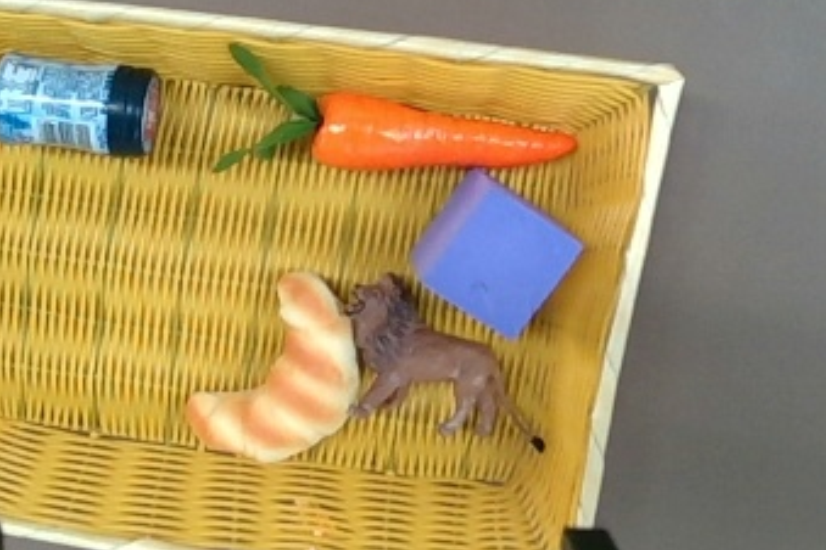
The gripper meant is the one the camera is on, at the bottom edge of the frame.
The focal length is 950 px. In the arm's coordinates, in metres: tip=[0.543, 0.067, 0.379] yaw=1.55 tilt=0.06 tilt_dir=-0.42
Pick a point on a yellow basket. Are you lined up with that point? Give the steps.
Yellow basket: pixel (69, 288)
Where the gripper would land: (343, 201)
Gap right in the image ≈ -0.159 m
Gap up in the image ≈ -0.050 m
Image right, in the arm's axes = (cos(yaw), sin(yaw)) = (cos(1.55), sin(1.55)) = (0.021, 1.000)
Image up, in the arm's axes = (-sin(yaw), cos(yaw)) = (-1.000, 0.021)
Move = gap right × image right + gap up × image up = -0.159 × (0.021, 1.000) + (-0.050) × (-1.000, 0.021) = (0.047, -0.160) m
Target = tip + move = (0.543, 0.067) + (0.047, -0.160) = (0.590, -0.093) m
Distance to move = √(0.047² + (-0.160)²) = 0.167 m
Lined up (within 0.02 m)? 0.167 ≥ 0.02, so no
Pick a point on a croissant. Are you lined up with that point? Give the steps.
Croissant: pixel (269, 422)
Where the gripper would land: (343, 201)
Gap right in the image ≈ -0.042 m
Gap up in the image ≈ -0.118 m
Image right, in the arm's axes = (cos(yaw), sin(yaw)) = (cos(1.55), sin(1.55)) = (0.021, 1.000)
Image up, in the arm's axes = (-sin(yaw), cos(yaw)) = (-1.000, 0.021)
Move = gap right × image right + gap up × image up = -0.042 × (0.021, 1.000) + (-0.118) × (-1.000, 0.021) = (0.117, -0.044) m
Target = tip + move = (0.543, 0.067) + (0.117, -0.044) = (0.660, 0.023) m
Distance to move = √(0.117² + (-0.044)²) = 0.125 m
Lined up (within 0.02 m)? 0.125 ≥ 0.02, so no
